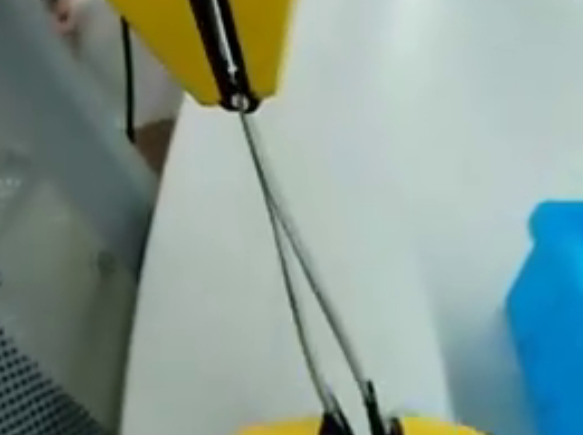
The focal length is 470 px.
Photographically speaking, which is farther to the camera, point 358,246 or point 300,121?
point 300,121

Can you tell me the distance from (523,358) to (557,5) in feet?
1.698

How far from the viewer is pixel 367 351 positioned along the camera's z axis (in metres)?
0.173

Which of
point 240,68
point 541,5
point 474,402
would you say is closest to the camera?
point 240,68

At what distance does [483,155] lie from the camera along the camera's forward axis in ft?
0.848

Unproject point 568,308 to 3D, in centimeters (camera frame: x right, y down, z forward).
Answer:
(8.7, 3.1, 13.1)

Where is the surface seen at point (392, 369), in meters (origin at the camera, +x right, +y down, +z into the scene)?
(0.036, 0.057, 0.168)

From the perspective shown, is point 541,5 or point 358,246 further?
point 541,5

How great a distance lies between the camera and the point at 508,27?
1.326 ft

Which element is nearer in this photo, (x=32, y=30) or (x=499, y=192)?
(x=32, y=30)

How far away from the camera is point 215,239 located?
210mm

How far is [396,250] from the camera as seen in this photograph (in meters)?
0.208

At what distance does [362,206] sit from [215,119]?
0.106 meters

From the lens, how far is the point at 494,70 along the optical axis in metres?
0.336

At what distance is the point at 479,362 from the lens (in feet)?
0.553

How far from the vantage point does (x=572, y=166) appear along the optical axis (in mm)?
255

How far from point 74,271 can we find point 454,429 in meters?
0.167

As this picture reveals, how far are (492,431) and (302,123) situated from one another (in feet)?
0.635

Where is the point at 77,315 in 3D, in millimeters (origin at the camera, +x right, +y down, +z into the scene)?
(-94, 43, 189)

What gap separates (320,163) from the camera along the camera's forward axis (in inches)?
9.76

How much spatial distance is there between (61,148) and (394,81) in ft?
0.726

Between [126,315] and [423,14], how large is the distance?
369 mm

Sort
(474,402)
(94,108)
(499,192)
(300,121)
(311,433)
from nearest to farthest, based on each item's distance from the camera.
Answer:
1. (311,433)
2. (474,402)
3. (94,108)
4. (499,192)
5. (300,121)
